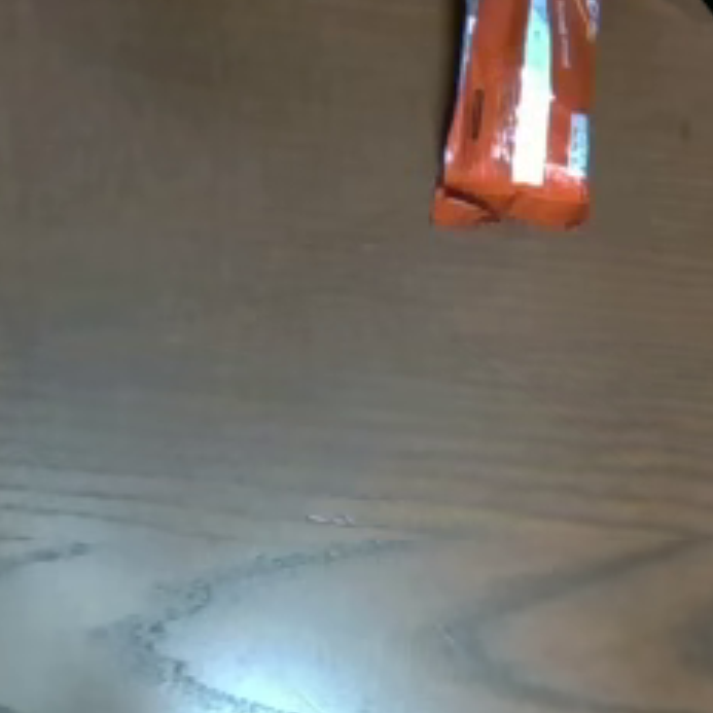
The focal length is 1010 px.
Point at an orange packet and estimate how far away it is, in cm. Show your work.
Pixel: (520, 131)
Edge pixels: (461, 82), (590, 92)
Apparent span = √((590 − 461)² + (92 − 82)²) = 129 px
True span ≈ 4.0 cm
Distance = focal length × true span ÷ apparent span = 1010 × 4.0 ÷ 129 = 31.3 cm
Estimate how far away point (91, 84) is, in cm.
29.9
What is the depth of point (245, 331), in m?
0.327
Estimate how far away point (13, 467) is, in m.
0.320
